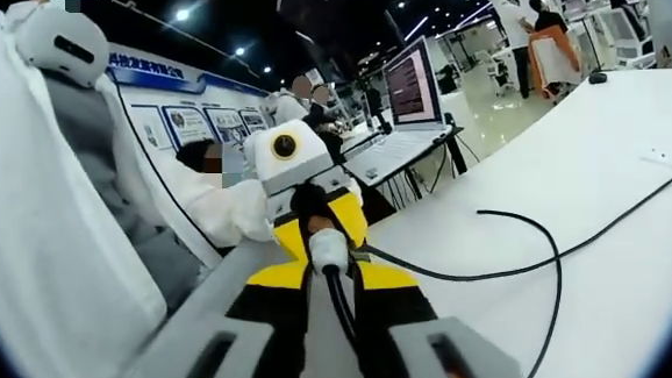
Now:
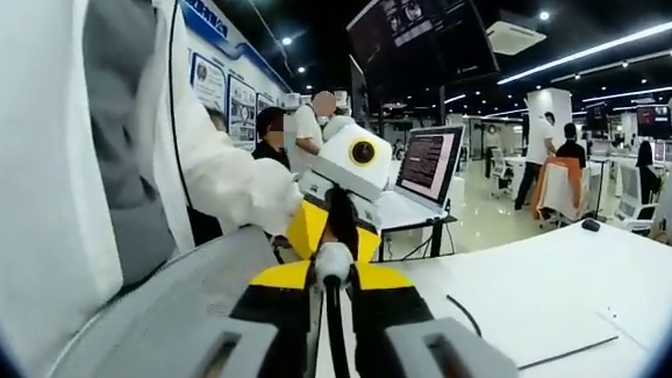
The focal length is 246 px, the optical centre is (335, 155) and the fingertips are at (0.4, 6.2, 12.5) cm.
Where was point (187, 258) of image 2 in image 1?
[212, 276]
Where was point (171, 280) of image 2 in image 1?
[202, 299]
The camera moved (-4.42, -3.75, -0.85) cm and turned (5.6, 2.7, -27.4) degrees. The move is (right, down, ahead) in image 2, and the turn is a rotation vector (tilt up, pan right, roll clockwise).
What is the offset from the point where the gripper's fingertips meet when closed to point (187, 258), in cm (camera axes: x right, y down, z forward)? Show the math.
Same point in image 1: (212, 276)
Lens distortion: too large to triangulate
Estimated depth: about 22.4 cm
Right of the camera: about -16.8 cm
Down from the camera: about 11.7 cm
Offset = (right, down, depth) - fingertips = (-16.8, 11.7, 22.4) - (0.4, 6.2, 12.5) = (-17.2, 5.5, 9.9) cm
Between the fingers? no
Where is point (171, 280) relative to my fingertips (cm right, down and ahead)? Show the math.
Same point in image 1: (202, 299)
Lens distortion: too large to triangulate
Estimated depth: about 18.6 cm
Right of the camera: about -16.9 cm
Down from the camera: about 12.9 cm
Offset = (right, down, depth) - fingertips = (-16.9, 12.9, 18.6) - (0.4, 6.2, 12.5) = (-17.3, 6.7, 6.1) cm
Between the fingers? no
